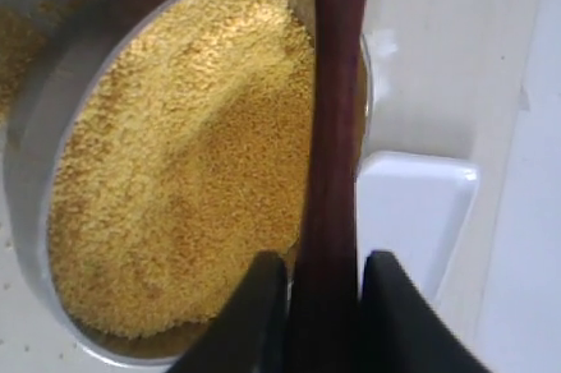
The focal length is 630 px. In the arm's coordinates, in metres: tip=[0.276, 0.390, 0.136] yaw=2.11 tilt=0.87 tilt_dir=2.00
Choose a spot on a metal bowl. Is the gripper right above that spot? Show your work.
Metal bowl: pixel (30, 144)
Where the gripper would land: (23, 123)
Offset right in the image ≈ -0.009 m
Offset up in the image ≈ 0.004 m
Image right, in the arm's axes = (cos(yaw), sin(yaw)) = (cos(2.11), sin(2.11)) = (-0.513, 0.858)
Image up, in the arm's axes = (-sin(yaw), cos(yaw)) = (-0.858, -0.513)
Move = offset right × image right + offset up × image up = -0.009 × (-0.513, 0.858) + 0.004 × (-0.858, -0.513) = (0.001, -0.010) m
Target = tip + move = (0.276, 0.390) + (0.001, -0.010) = (0.277, 0.380) m
Length of the move = √(0.001² + (-0.010)²) = 0.010 m
Lined up (within 0.02 m)? 0.010 < 0.02, so yes
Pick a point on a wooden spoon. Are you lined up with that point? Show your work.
Wooden spoon: pixel (332, 105)
Where the gripper would land: (23, 123)
Offset right in the image ≈ 0.001 m
Offset up in the image ≈ 0.040 m
Image right, in the arm's axes = (cos(yaw), sin(yaw)) = (cos(2.11), sin(2.11)) = (-0.513, 0.858)
Image up, in the arm's axes = (-sin(yaw), cos(yaw)) = (-0.858, -0.513)
Move = offset right × image right + offset up × image up = 0.001 × (-0.513, 0.858) + 0.040 × (-0.858, -0.513) = (-0.035, -0.020) m
Target = tip + move = (0.276, 0.390) + (-0.035, -0.020) = (0.241, 0.370) m
Length of the move = √((-0.035)² + (-0.020)²) = 0.040 m
Lined up (within 0.02 m)? 0.040 ≥ 0.02, so no
